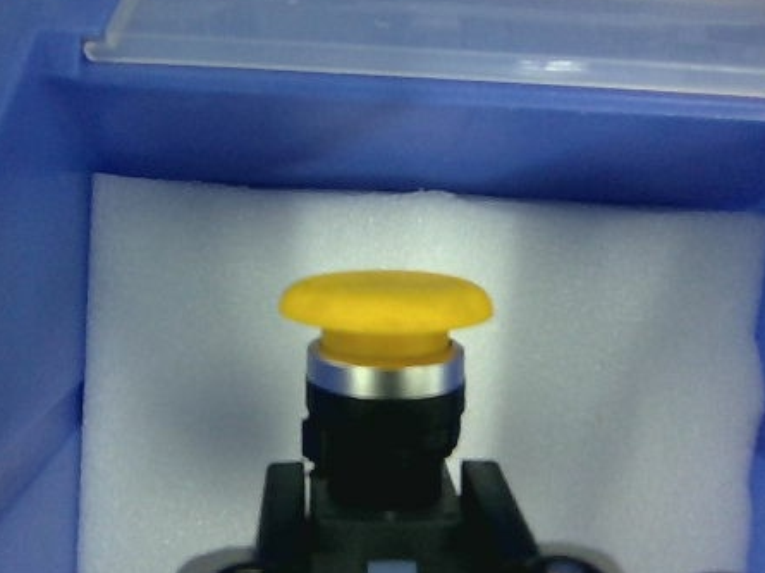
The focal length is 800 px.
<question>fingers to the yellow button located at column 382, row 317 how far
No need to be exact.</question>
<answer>approx. 4 cm</answer>
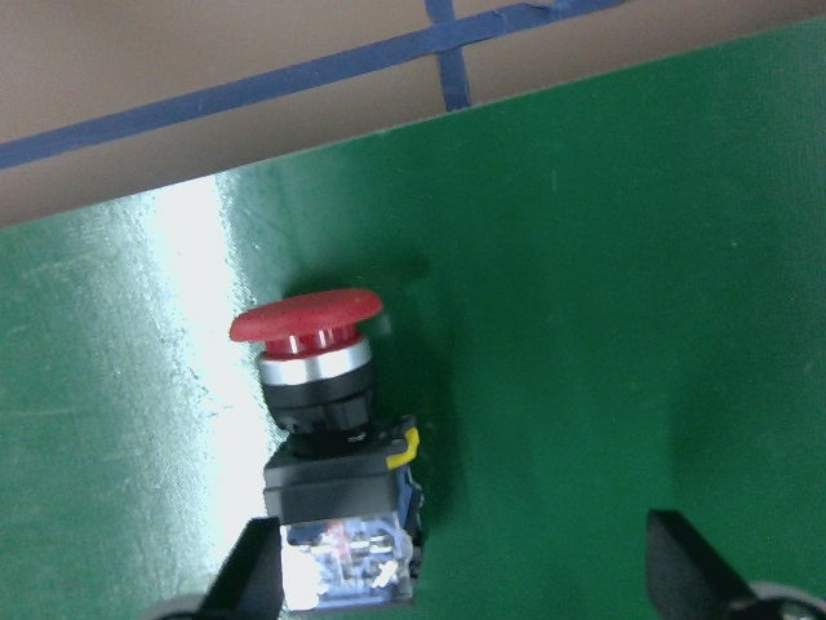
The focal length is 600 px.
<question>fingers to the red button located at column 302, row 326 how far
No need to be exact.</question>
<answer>approx. 7 cm</answer>
